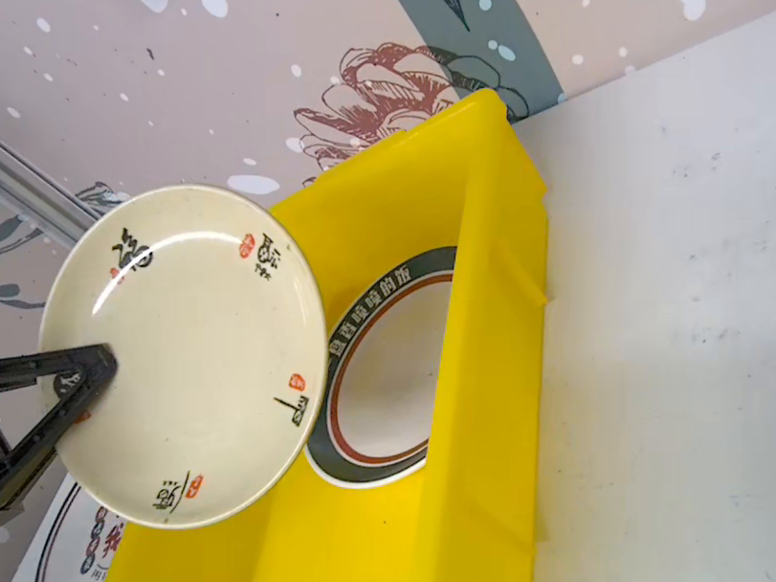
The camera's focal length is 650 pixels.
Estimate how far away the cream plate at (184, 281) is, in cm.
29.1
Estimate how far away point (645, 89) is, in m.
0.476
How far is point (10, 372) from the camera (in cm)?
29.7
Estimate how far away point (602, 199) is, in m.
0.441
